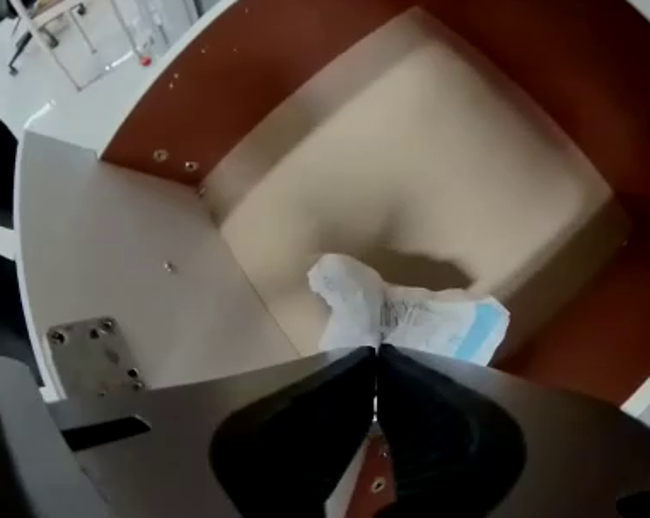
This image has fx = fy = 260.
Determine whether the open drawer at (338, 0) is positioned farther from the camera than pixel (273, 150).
no
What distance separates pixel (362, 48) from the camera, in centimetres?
21.4 centimetres from the camera.
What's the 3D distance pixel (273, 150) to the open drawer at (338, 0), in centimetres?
My estimate is 16.2 centimetres.
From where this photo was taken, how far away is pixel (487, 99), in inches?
7.1 inches from the camera.
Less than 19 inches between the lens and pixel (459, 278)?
yes
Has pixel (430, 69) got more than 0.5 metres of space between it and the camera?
no
